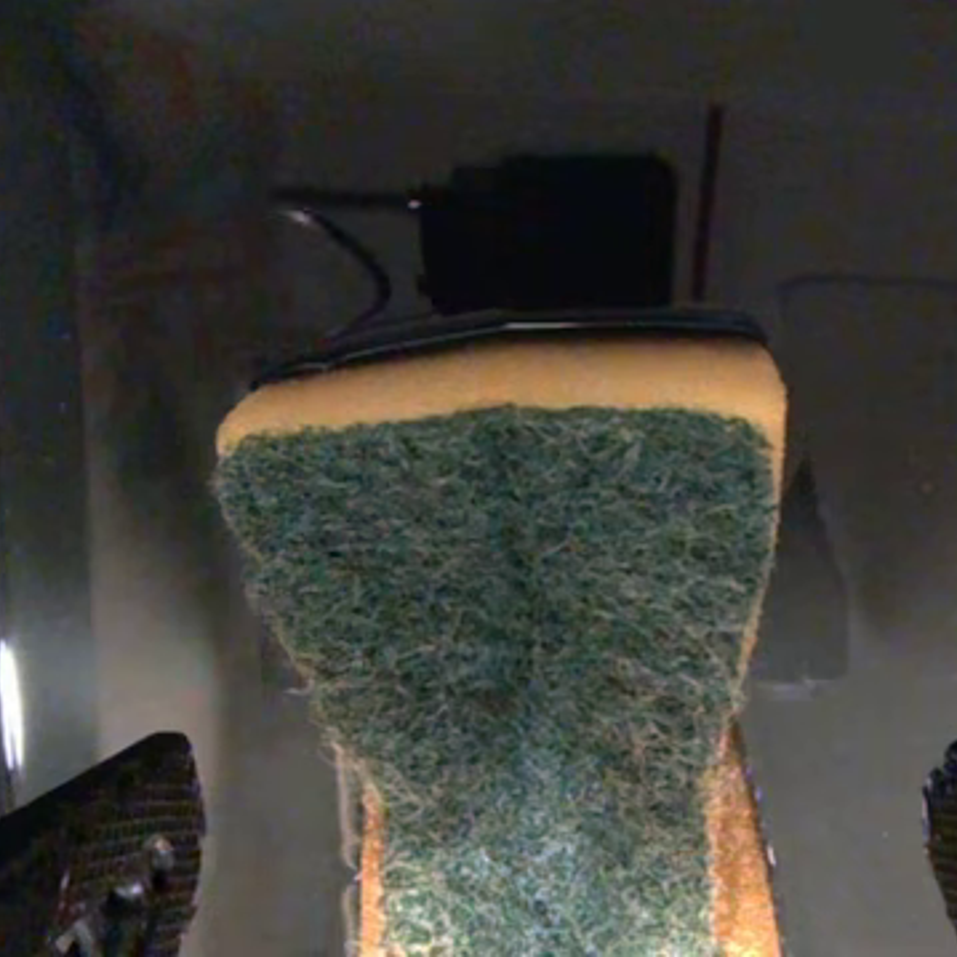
From the look of it, the green-and-yellow scouring sponge is 7.6 cm from the camera.
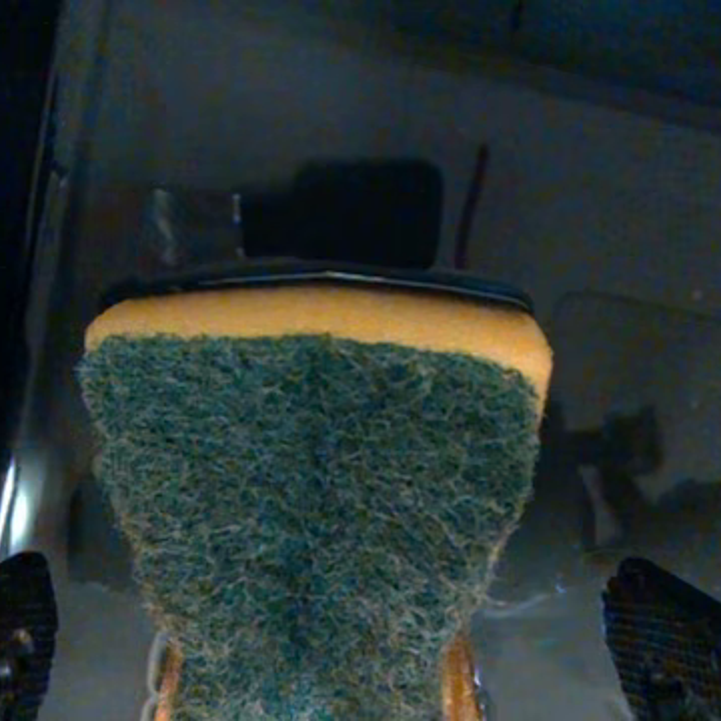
From the look of it, the green-topped sponge at <317, 481> is 7.9 cm from the camera.
